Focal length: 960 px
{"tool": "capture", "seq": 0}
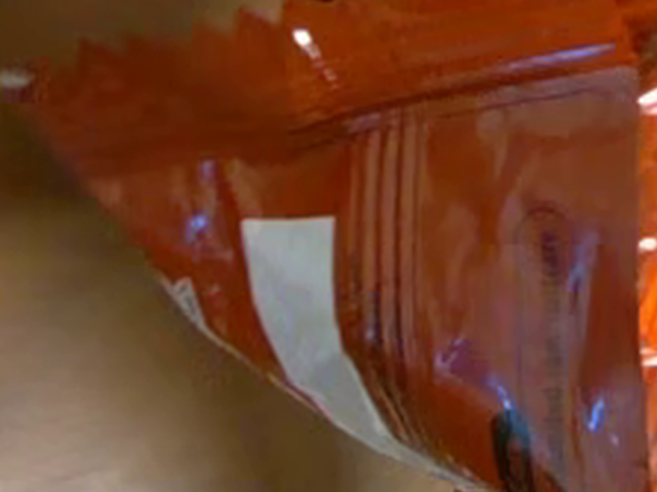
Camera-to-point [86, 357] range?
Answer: 5 in
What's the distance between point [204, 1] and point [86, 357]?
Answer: 2 in
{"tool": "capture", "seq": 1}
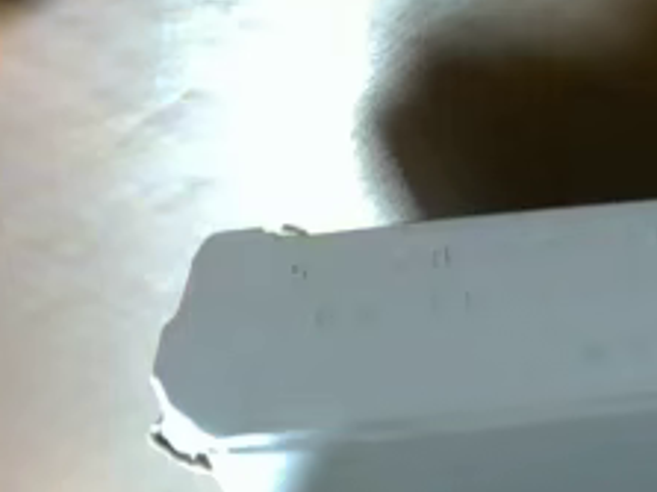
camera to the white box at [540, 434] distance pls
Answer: 2 in
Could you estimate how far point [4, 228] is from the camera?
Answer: 5 in
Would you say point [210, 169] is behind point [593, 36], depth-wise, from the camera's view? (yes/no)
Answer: Yes
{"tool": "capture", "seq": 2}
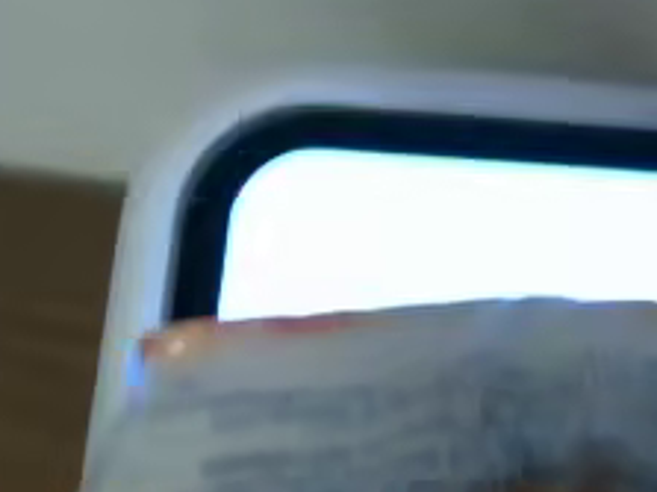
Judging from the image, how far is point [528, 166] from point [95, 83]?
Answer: 5 in
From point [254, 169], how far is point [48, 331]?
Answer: 4 in
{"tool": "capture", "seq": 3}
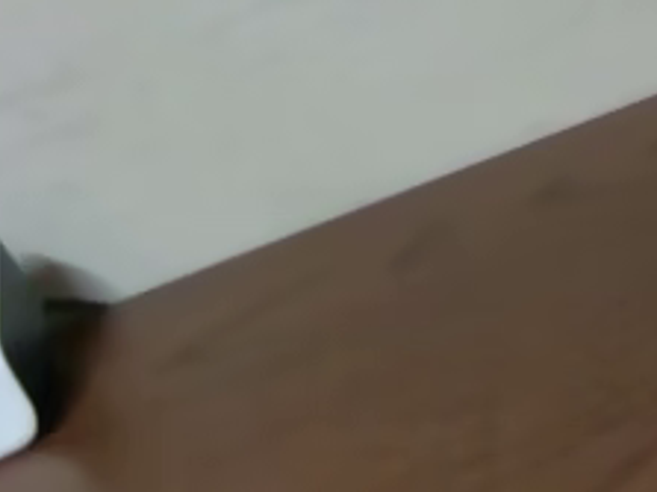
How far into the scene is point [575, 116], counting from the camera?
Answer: 24 in
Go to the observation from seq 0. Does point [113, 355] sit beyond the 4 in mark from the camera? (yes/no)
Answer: Yes
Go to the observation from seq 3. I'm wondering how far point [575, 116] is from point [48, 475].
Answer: 15 in
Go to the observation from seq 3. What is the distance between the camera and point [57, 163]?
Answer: 24 in
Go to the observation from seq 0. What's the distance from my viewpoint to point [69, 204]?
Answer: 5 in
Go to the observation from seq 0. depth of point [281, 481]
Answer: 6 in
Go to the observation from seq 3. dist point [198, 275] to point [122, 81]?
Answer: 5 in
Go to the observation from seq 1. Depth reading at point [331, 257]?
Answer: 3 in
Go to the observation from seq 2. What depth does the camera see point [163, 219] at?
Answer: 5 in
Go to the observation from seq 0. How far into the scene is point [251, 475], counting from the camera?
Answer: 6 in
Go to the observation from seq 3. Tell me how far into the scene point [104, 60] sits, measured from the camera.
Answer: 23 in
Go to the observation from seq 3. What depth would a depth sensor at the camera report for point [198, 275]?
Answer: 26 in
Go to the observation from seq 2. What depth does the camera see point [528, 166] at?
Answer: 5 in
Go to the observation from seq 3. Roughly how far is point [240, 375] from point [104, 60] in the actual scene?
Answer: 8 in
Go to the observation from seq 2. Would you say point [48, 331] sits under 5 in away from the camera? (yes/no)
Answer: No
